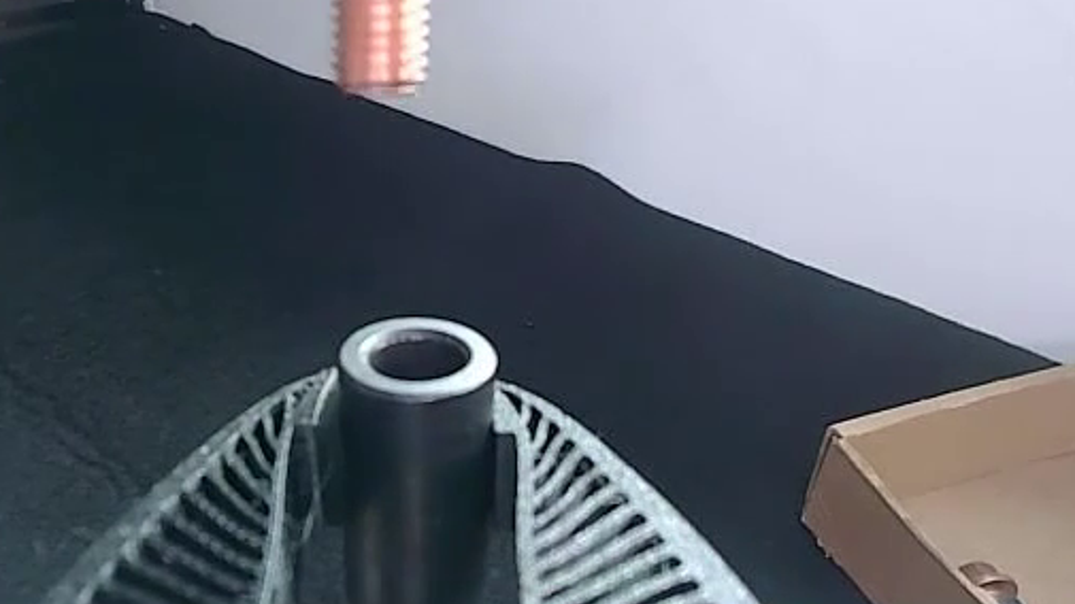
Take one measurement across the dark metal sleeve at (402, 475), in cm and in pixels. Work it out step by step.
True size: about 1.9 cm
Opposite edges: (343, 475), (494, 475)
Size in the image = 494 - 343 = 151 px
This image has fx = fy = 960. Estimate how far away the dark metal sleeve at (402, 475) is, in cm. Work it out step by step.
Depth = focal length * true size / size in the image = 960 * 1.9 / 151 = 12.1 cm
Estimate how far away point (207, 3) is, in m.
0.685
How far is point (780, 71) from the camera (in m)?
0.451
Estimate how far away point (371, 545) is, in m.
0.127
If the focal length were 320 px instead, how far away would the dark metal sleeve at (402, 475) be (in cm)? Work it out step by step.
Depth = focal length * true size / size in the image = 320 * 1.9 / 151 = 4.0 cm
